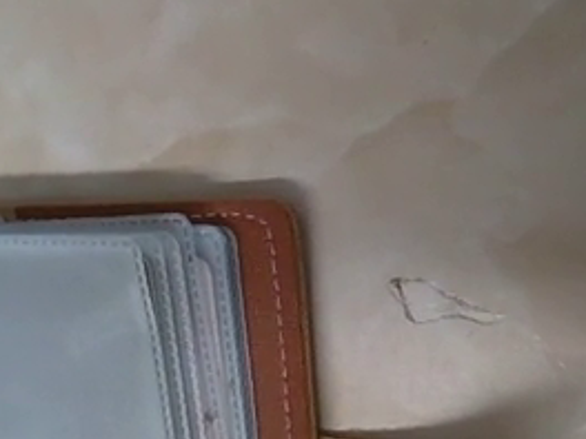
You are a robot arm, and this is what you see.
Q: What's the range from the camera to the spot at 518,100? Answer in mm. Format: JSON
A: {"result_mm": 125}
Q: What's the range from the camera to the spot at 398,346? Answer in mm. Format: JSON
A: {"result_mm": 139}
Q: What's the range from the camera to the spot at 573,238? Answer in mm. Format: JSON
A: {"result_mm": 125}
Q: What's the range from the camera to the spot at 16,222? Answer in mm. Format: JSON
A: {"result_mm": 161}
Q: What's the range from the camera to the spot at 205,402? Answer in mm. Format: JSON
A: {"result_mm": 145}
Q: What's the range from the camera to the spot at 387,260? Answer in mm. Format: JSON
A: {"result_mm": 138}
